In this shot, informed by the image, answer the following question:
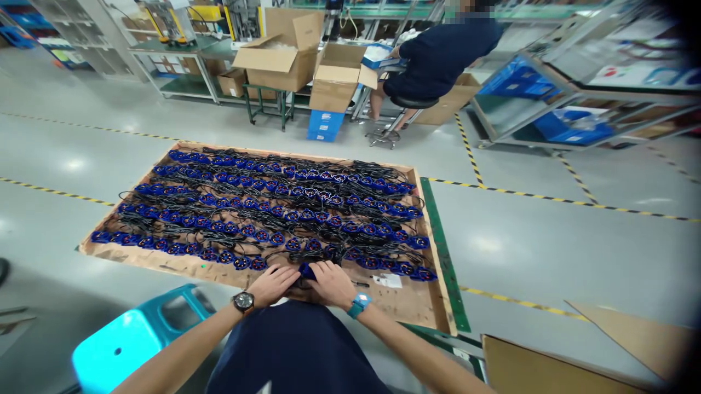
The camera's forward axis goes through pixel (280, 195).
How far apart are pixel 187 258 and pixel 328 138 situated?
209.5 cm

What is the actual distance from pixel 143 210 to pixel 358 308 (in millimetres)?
764

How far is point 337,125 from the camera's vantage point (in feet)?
5.963

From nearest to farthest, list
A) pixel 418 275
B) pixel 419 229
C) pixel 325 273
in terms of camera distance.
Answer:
pixel 325 273, pixel 418 275, pixel 419 229

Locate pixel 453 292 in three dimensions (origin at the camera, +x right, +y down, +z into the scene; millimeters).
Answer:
(558, 414, 557)

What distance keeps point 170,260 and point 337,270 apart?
527 mm

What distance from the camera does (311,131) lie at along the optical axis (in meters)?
2.008

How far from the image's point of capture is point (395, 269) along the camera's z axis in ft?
1.677

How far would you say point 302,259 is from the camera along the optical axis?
533mm

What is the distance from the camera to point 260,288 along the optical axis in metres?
0.445

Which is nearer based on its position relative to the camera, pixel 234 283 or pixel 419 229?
pixel 234 283

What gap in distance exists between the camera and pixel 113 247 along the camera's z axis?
59.9 cm

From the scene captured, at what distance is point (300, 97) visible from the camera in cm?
220.7

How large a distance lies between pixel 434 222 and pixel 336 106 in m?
1.541

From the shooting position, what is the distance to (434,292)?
490mm

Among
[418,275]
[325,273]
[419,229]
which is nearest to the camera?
[325,273]

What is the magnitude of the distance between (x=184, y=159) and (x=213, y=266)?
0.619 meters

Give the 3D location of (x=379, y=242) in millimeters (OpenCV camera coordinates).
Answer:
(343, 209, 597)

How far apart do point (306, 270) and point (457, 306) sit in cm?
51.5

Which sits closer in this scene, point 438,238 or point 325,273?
point 325,273

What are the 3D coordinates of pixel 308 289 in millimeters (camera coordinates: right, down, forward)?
(80, 354, 496)

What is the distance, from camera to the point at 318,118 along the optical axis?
1.821 metres
